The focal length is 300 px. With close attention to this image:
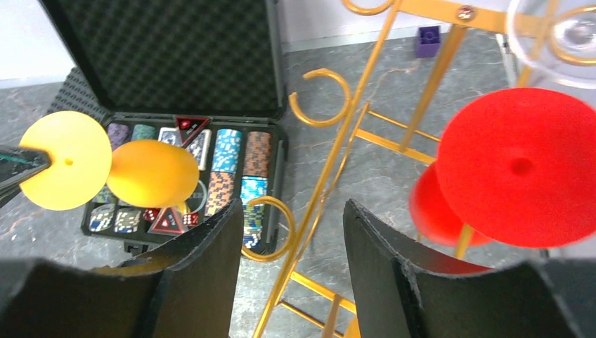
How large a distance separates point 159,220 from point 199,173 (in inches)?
3.88

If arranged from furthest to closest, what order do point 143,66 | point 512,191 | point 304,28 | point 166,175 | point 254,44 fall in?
point 304,28
point 143,66
point 254,44
point 166,175
point 512,191

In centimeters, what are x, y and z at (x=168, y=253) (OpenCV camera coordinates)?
(-3.5, 2.2, 8.2)

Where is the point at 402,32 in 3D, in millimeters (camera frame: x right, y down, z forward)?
(184, -238, 524)

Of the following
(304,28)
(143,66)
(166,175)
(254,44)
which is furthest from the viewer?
(304,28)

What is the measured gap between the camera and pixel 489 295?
0.135ft

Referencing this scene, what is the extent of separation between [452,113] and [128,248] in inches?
22.44

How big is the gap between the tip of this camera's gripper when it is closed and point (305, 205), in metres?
0.353

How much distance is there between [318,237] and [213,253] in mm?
409

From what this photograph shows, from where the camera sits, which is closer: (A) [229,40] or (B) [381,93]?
(A) [229,40]

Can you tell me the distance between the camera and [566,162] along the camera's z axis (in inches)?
5.36

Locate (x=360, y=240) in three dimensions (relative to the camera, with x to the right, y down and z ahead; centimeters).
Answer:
(2.2, 2.5, 10.6)

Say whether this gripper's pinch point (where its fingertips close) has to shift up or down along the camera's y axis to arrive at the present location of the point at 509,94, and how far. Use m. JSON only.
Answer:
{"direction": "up", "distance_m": 0.054}

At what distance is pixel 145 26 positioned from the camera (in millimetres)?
434

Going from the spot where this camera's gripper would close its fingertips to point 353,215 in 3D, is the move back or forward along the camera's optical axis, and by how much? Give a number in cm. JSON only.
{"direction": "back", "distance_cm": 2.8}

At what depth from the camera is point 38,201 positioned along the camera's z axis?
226 millimetres

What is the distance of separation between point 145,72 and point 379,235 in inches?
19.97

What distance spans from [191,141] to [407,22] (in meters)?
0.413

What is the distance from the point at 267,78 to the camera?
1.487 feet

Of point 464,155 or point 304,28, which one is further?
point 304,28

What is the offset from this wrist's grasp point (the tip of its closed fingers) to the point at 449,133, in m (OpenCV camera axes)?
(0.077, -0.035, 0.000)

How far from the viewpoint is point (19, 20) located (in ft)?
1.659

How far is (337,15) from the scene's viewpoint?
504mm

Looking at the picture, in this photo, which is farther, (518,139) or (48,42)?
(48,42)

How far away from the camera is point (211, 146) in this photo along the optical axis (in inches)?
19.27

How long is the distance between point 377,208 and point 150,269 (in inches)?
17.49

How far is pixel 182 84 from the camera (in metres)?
0.488
